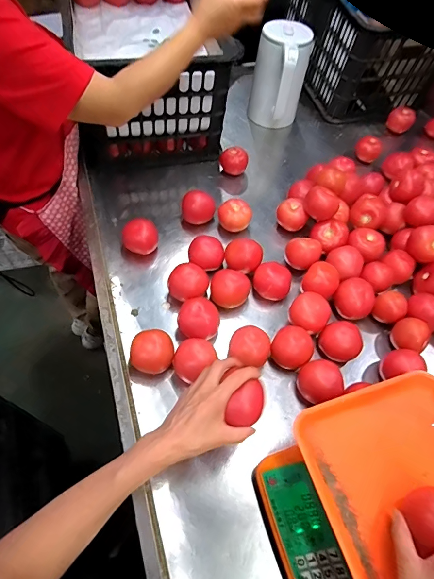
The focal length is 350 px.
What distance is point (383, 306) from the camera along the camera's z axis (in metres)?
0.681

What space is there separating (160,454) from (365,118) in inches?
45.18

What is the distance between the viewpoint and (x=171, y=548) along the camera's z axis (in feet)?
1.568

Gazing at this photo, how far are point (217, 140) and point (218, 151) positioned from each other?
1.23 inches

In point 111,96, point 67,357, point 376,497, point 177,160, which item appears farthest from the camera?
point 67,357

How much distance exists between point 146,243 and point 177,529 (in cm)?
49.0

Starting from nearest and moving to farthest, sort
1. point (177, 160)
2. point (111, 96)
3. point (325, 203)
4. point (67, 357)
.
1. point (111, 96)
2. point (325, 203)
3. point (177, 160)
4. point (67, 357)

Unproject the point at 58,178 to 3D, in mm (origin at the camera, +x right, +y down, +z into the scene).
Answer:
(-350, -244, 775)

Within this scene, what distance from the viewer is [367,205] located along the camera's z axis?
765 millimetres

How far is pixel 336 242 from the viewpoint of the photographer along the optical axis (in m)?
0.746

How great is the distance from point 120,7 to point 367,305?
958 mm

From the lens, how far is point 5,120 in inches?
24.13

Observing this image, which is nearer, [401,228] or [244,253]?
[244,253]

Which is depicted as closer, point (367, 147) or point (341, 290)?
point (341, 290)

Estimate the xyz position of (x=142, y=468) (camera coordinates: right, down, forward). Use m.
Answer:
(-0.082, 0.198, 0.390)

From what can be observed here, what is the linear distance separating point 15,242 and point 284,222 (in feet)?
2.244

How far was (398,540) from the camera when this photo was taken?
377 mm

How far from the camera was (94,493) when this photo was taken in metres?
0.372

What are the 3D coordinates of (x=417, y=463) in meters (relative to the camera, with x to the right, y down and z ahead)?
(0.258, 0.224, 0.454)

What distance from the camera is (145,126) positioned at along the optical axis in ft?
2.653

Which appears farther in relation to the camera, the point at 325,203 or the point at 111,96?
the point at 325,203

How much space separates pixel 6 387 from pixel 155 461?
1302 millimetres

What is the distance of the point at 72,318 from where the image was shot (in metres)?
1.478
